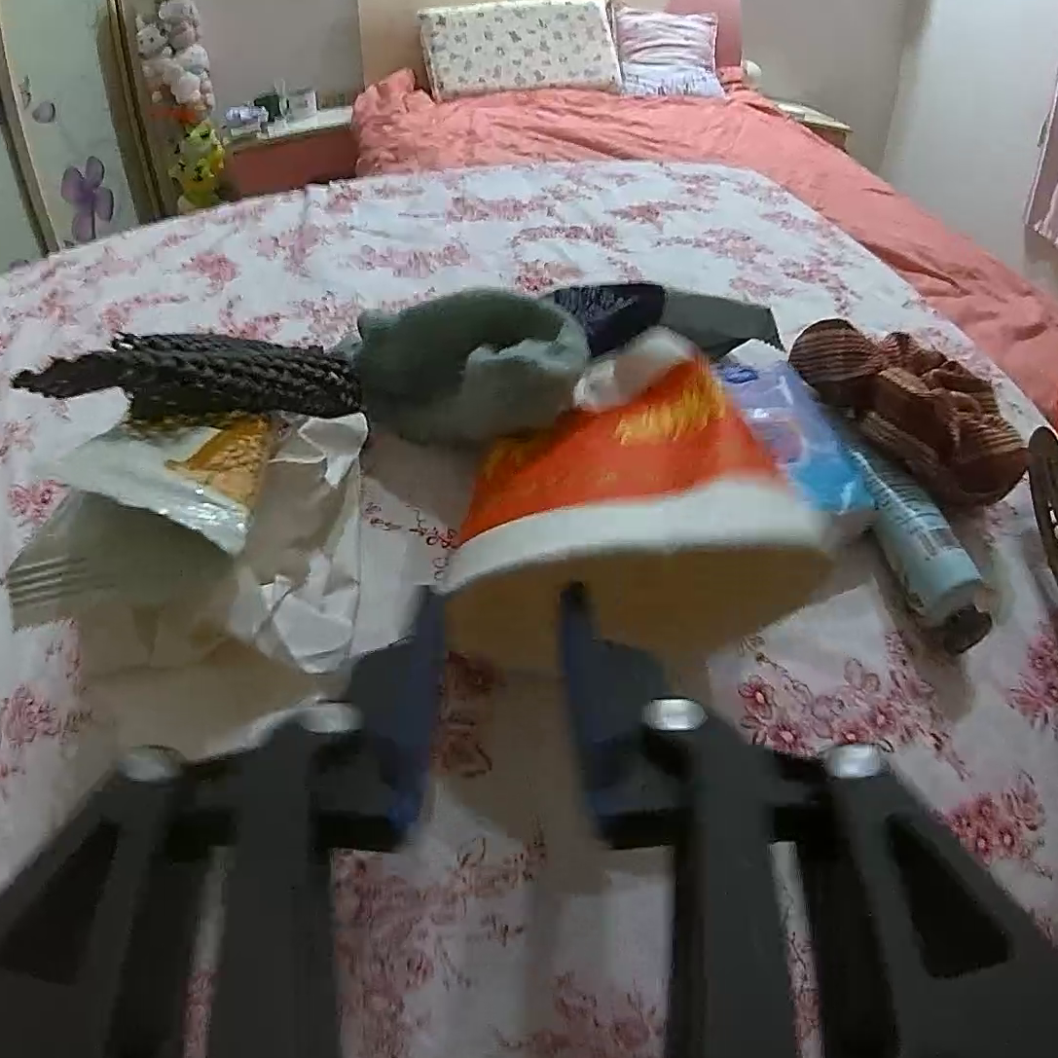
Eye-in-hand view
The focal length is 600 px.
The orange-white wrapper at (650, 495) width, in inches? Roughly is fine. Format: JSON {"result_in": 3}
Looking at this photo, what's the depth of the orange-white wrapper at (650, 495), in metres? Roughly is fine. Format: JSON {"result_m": 0.11}
